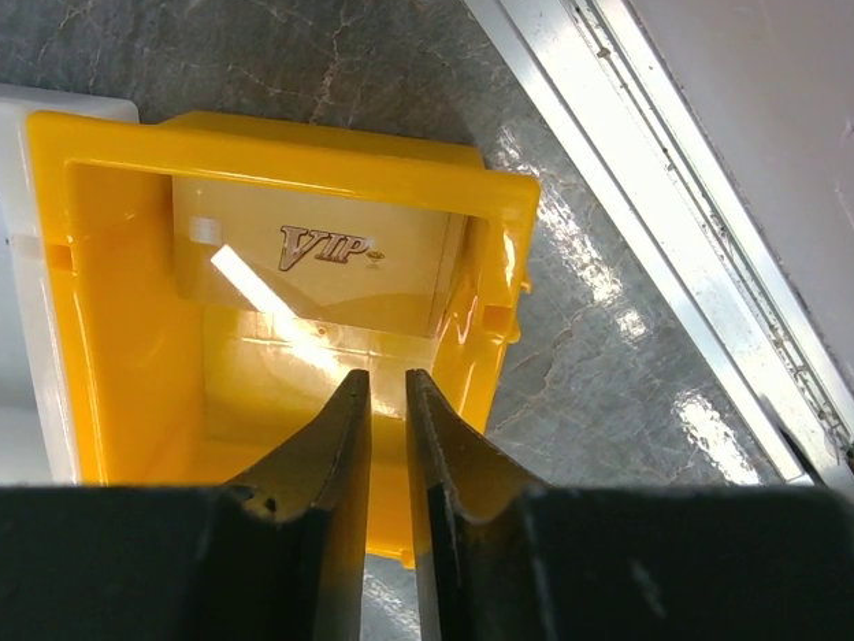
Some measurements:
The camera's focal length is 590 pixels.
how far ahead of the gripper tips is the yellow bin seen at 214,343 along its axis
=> 0.066 metres
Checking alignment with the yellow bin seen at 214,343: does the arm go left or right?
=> left
